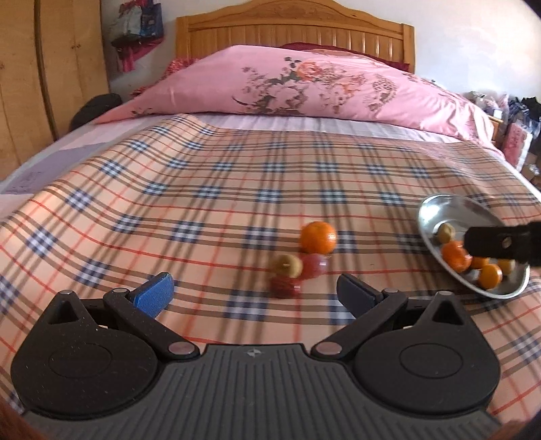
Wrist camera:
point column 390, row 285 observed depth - 23.8 cm
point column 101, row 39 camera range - 152.0 cm
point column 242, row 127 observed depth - 71.9 cm
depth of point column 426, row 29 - 131.0 cm
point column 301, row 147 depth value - 53.0 cm
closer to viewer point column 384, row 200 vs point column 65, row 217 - Point column 65, row 217
